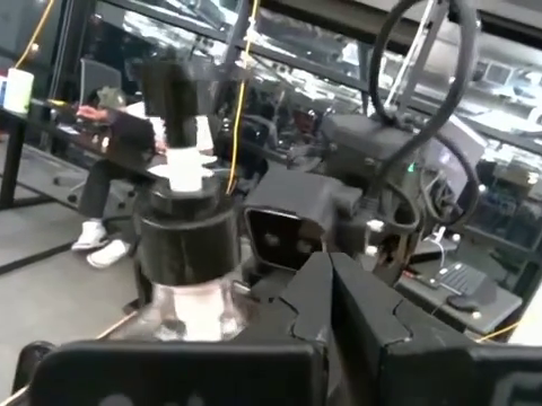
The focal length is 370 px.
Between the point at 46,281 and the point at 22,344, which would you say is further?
the point at 46,281

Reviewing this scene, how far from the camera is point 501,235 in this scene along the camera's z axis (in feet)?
10.089

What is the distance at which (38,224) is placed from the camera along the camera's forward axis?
8.893 feet

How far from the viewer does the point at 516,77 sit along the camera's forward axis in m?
2.903

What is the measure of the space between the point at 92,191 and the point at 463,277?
2.325m

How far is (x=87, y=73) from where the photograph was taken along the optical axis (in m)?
3.240

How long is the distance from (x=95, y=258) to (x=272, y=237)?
2.579 metres

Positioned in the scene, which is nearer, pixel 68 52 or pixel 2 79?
pixel 2 79

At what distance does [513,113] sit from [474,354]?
362.6cm

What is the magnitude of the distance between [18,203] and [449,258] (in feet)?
10.040

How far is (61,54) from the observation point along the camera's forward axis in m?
3.682

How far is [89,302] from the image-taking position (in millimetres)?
2081

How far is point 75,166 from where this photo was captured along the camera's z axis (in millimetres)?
3793

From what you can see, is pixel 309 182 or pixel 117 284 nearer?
pixel 309 182

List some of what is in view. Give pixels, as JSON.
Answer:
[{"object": "person", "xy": [106, 169]}]

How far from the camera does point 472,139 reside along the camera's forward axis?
145.4 centimetres

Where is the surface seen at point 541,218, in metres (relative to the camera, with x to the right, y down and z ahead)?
(2.300, 0.130, 2.960)

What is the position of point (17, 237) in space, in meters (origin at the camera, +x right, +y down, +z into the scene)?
(-1.670, 0.228, 2.482)
